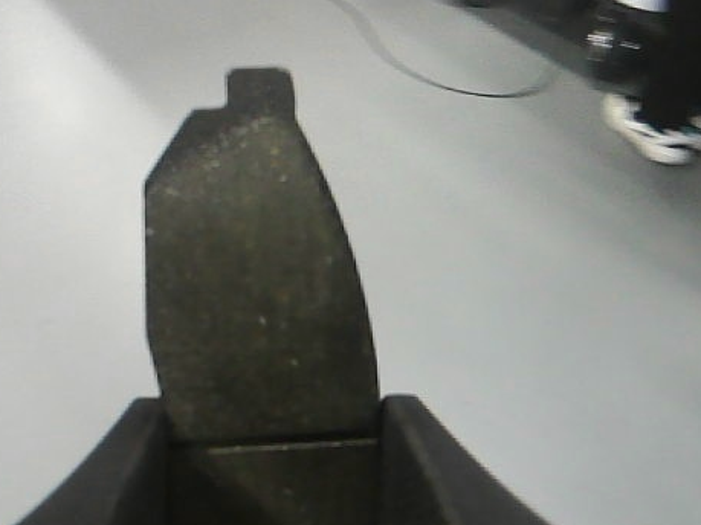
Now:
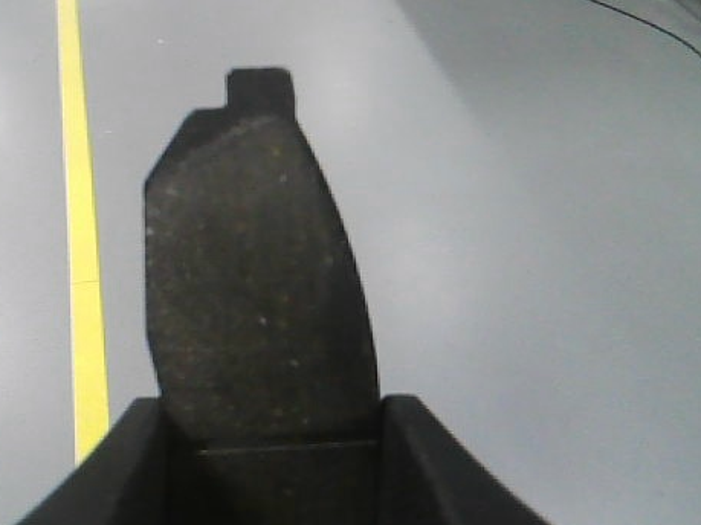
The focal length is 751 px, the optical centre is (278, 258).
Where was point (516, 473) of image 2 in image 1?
hidden
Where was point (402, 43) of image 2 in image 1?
[60, 45]
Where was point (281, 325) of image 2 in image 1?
moved
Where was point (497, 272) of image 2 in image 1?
hidden
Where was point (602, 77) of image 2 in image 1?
[260, 42]
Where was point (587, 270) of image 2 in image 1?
hidden
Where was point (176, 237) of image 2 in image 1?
moved
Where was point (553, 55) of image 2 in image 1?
[212, 29]
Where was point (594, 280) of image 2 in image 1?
hidden
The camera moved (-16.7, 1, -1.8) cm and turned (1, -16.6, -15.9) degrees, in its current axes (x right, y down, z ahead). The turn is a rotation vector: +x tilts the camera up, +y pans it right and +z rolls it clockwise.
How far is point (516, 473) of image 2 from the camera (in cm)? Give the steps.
In image 1: hidden, so can't triangulate
Depth ≈ 121.2 cm
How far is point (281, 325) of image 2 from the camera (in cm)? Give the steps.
In image 1: it moved, so can't triangulate
Depth ≈ 12.1 cm
